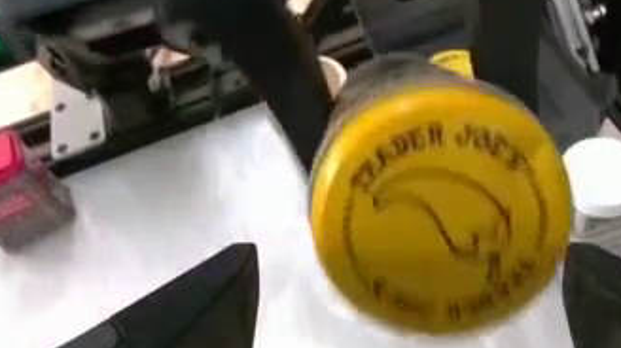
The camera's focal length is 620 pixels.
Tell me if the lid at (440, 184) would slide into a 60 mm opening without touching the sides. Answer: yes
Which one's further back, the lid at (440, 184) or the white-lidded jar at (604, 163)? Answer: the white-lidded jar
